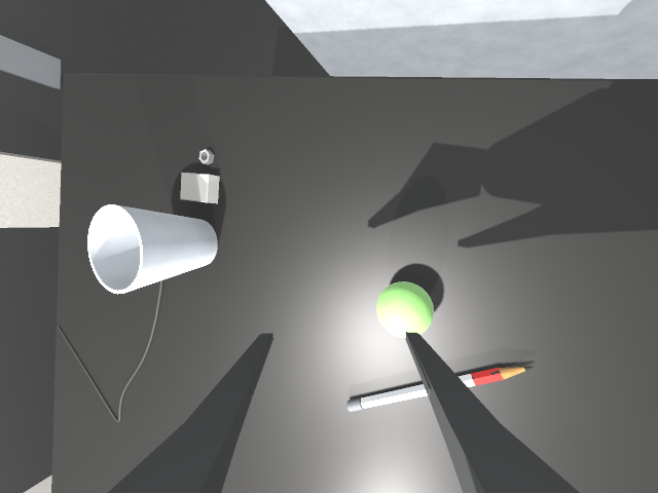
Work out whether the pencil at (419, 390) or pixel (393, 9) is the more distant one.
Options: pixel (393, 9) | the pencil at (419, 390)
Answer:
pixel (393, 9)
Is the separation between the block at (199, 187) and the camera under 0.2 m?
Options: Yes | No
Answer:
No
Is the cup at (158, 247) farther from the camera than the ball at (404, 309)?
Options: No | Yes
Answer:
Yes
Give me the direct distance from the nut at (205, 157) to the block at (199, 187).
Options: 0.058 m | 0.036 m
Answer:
0.036 m
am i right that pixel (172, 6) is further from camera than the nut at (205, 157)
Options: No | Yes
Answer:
Yes
